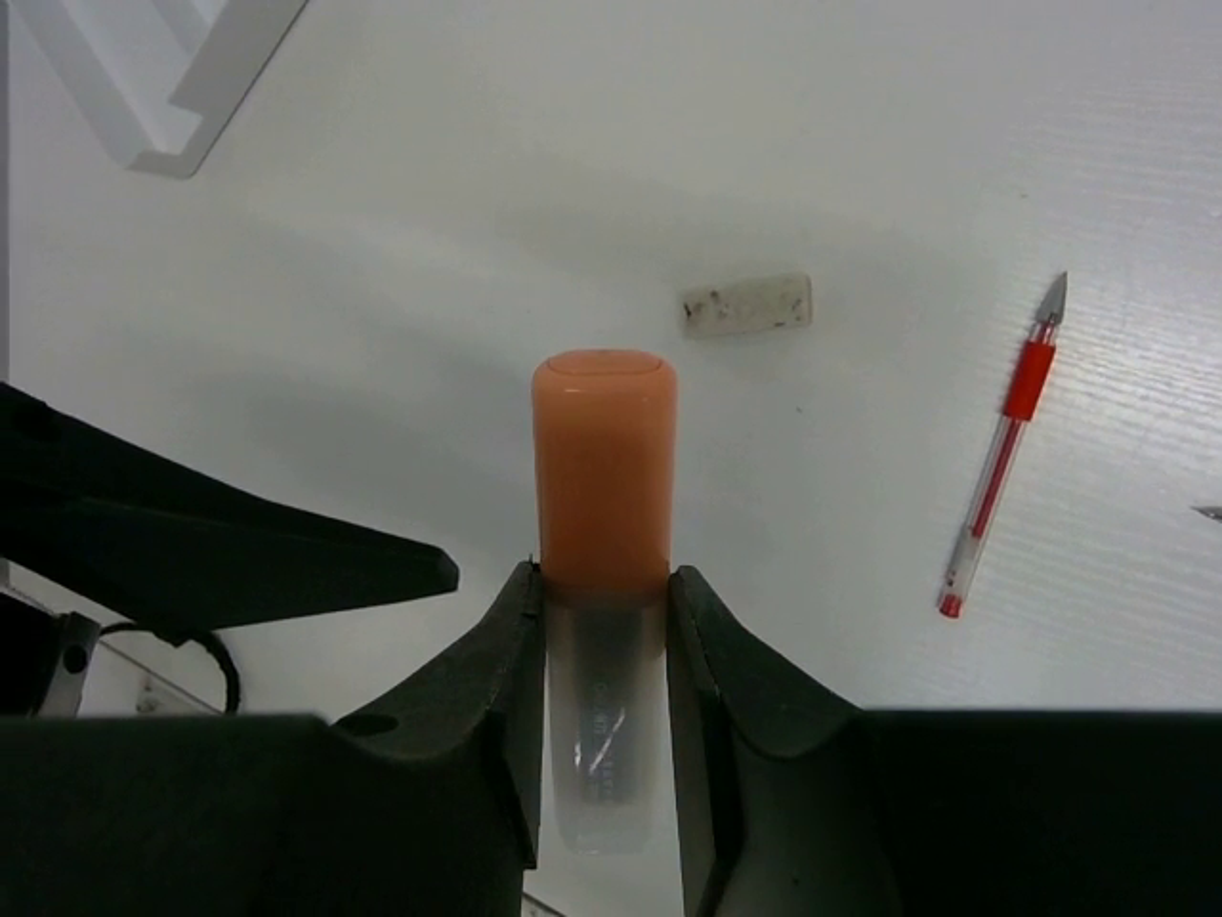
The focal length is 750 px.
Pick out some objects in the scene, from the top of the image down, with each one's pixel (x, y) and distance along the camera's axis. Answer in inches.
- white eraser: [785, 300], 12.1 in
- red pen: [1033, 365], 10.9 in

